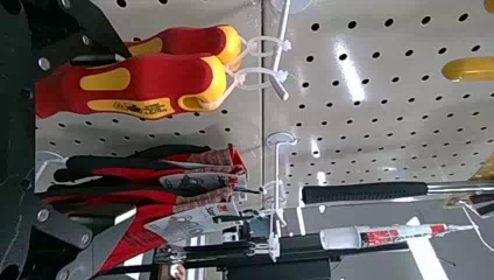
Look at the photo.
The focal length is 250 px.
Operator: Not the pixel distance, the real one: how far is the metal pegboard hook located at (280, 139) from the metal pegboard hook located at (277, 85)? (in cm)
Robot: 19.3
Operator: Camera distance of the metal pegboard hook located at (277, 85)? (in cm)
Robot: 11.9
